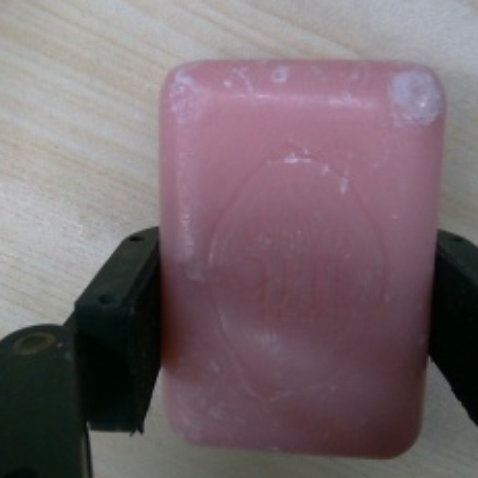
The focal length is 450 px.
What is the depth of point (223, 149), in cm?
7.6
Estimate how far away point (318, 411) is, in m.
0.08
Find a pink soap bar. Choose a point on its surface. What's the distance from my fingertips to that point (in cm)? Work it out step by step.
Where the fingertips would meet: pixel (286, 256), depth ≈ 11.2 cm
Pink soap bar: pixel (301, 141), depth ≈ 7.4 cm
Forward = object depth - fingertip depth = 7.4 - 11.2 = -3.8 cm
Right of the fingertips ≈ 0.0 cm
Down from the fingertips ≈ -2.1 cm
Distance = √(forward² + right² + down²) = √((-3.8)² + 0.0² + (-2.1)²) = 4.3 cm
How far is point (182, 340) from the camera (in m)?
0.08
